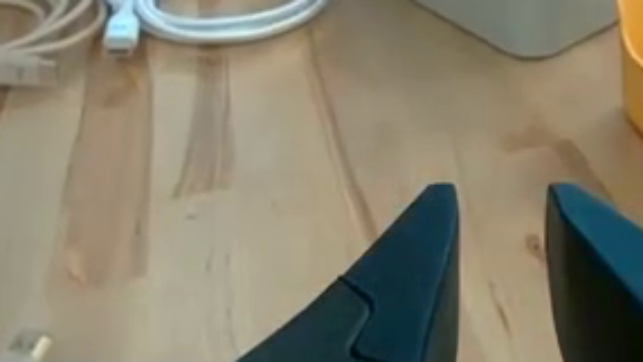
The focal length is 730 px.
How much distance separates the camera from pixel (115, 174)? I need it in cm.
40.5 centimeters
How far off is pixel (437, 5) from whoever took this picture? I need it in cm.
48.4 centimeters
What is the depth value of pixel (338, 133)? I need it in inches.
16.1 inches
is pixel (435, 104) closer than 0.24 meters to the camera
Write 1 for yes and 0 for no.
0
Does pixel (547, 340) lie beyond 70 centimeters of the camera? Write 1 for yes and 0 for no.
0
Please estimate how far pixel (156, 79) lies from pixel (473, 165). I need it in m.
0.210 meters
